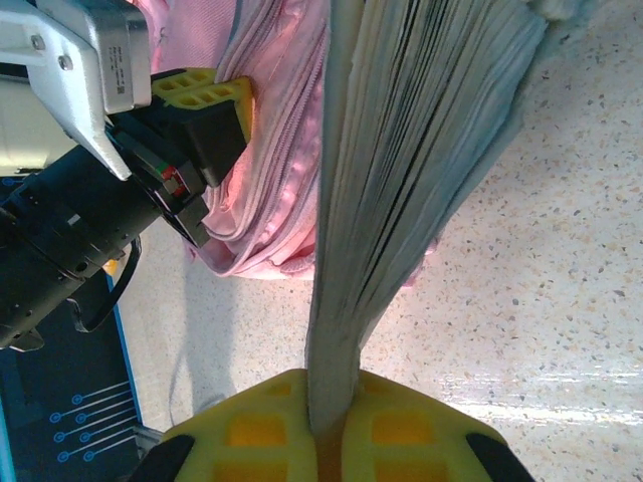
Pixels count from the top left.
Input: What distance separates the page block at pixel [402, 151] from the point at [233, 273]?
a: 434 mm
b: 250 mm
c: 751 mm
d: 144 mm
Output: b
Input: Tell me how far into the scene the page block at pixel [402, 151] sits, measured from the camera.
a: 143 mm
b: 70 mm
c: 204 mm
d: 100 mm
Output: b
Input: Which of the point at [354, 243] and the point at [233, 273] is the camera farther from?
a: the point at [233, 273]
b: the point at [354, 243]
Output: a
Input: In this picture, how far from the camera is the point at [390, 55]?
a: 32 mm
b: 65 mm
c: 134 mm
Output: b
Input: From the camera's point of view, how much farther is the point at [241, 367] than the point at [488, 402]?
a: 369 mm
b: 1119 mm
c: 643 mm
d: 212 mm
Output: d
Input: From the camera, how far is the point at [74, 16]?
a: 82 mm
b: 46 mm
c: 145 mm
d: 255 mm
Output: c
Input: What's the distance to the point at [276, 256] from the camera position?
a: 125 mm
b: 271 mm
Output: b
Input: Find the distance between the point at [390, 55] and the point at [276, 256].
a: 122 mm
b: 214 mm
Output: b
